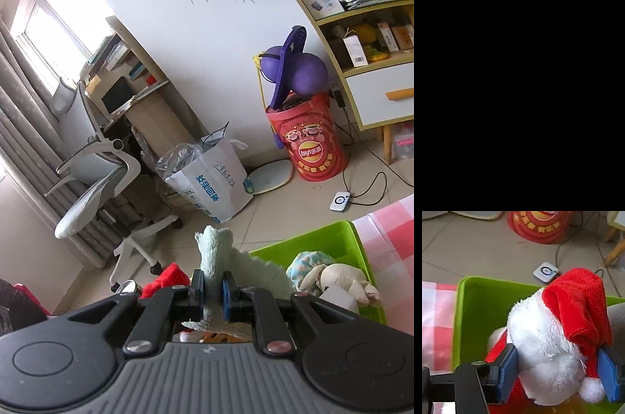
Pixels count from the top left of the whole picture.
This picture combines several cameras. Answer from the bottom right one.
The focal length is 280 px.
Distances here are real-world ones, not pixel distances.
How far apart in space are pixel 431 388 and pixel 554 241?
3.329 feet

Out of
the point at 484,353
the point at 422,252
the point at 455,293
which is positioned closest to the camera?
the point at 484,353

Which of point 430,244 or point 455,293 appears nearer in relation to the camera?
point 455,293

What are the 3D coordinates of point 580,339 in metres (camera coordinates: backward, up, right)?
(-0.132, -0.014, 0.027)

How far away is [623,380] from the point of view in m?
0.101

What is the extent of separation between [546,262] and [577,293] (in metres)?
0.840

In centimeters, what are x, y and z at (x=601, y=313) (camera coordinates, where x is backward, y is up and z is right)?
(-14.4, -0.1, 4.1)

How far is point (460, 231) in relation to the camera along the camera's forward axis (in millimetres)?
964

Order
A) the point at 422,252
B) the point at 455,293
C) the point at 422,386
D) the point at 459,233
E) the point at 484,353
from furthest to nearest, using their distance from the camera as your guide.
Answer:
the point at 459,233, the point at 422,252, the point at 455,293, the point at 484,353, the point at 422,386

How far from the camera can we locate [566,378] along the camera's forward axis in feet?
0.460

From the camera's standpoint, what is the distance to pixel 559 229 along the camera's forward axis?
1.018 meters

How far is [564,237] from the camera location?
3.599 ft

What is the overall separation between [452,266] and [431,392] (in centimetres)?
79.0

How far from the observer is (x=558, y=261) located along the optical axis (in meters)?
0.999

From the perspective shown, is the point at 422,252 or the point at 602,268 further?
the point at 602,268

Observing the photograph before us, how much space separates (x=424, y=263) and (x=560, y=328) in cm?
77.2

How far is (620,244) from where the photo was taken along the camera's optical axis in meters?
0.971

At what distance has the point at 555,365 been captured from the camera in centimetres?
13.8

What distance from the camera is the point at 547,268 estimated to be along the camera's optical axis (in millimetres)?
938

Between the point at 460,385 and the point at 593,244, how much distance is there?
113.2 cm

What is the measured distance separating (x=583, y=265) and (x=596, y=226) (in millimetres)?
233

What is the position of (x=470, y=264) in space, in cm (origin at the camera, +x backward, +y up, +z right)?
(-86.9, 15.0, -17.0)

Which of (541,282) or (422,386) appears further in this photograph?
(541,282)
